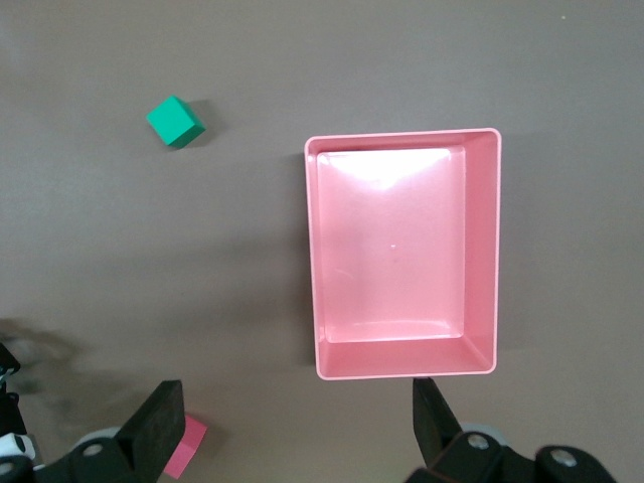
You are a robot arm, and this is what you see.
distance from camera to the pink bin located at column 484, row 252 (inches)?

20.8 inches

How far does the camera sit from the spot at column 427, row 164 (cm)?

57.3 centimetres

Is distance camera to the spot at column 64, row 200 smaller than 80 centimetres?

yes

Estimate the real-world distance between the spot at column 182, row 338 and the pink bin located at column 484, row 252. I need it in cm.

47.9 centimetres

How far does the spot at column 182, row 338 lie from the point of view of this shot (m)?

0.627 metres

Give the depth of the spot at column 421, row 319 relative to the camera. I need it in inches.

24.1 inches

